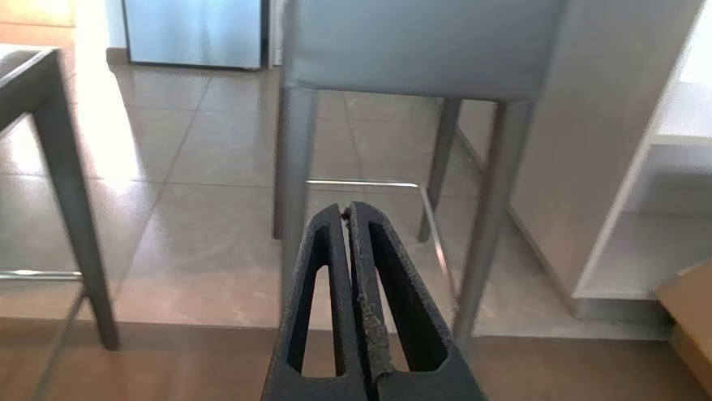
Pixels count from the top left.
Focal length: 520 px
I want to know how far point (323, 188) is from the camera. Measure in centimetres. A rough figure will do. 161 centimetres
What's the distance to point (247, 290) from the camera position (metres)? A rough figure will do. 1.16 metres
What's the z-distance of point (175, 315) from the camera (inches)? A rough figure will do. 42 inches
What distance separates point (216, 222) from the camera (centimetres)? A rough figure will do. 139 centimetres
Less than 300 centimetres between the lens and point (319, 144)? Yes
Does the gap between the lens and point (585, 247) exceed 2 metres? No
